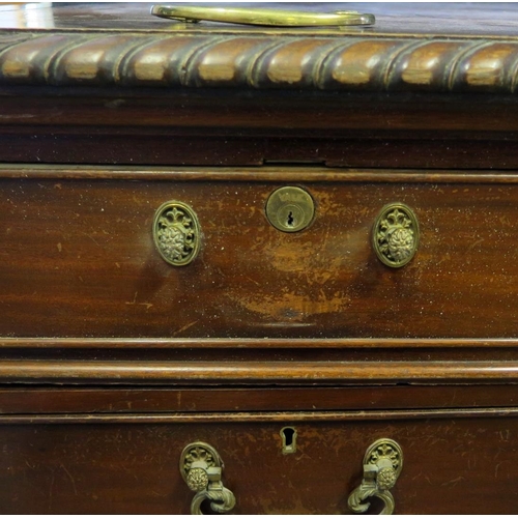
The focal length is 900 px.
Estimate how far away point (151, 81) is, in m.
0.517
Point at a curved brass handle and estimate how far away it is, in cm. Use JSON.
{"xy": [261, 16], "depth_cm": 57.2}
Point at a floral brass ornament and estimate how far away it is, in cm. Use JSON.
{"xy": [378, 477], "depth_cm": 61.5}
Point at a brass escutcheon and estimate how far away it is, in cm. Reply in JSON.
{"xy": [176, 233], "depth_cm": 56.6}
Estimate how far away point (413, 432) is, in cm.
62.3
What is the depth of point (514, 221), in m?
0.574
